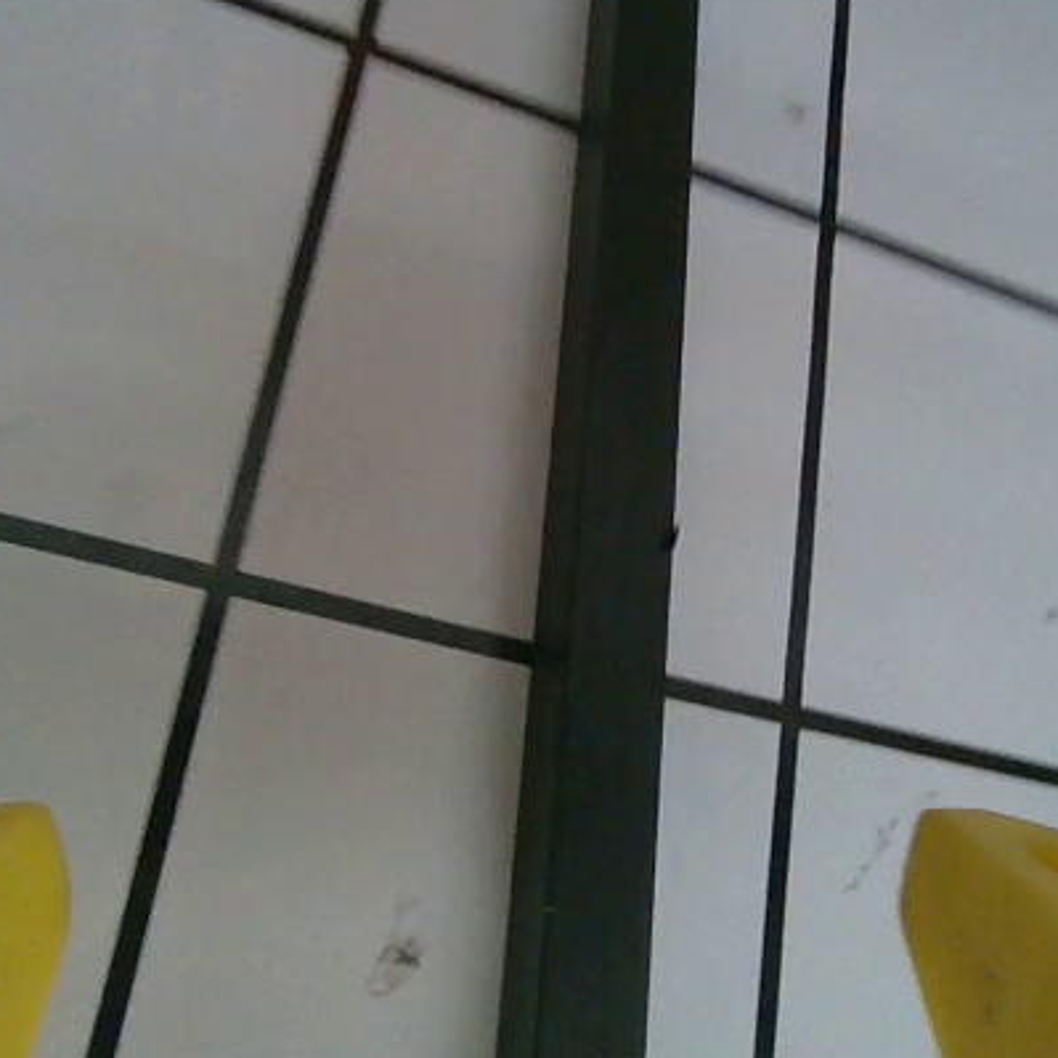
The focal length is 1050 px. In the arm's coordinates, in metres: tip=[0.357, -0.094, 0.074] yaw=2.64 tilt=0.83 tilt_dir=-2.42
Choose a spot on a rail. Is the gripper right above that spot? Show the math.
Rail: at (613, 632)
Spot straight below the gripper: (325, 839)
Error right in the image ~ 0.042 m
Error up in the image ~ 0.031 m
Image right, in the arm's axes = (cos(yaw), sin(yaw)) = (cos(2.64), sin(2.64)) = (-0.877, 0.481)
Image up, in the arm's axes = (-sin(yaw), cos(yaw)) = (-0.481, -0.877)
Move = error right * image right + error up * image up = 0.042 * (-0.877, 0.481) + 0.031 * (-0.481, -0.877) = (-0.052, -0.007) m
Goal = tip + move = (0.357, -0.094) + (-0.052, -0.007) = (0.305, -0.101) m
Length of the move = sqrt((-0.052)**2 + (-0.007)**2) = 0.052 m
Lined up (within 0.02 m)? 0.052 >= 0.02, so no
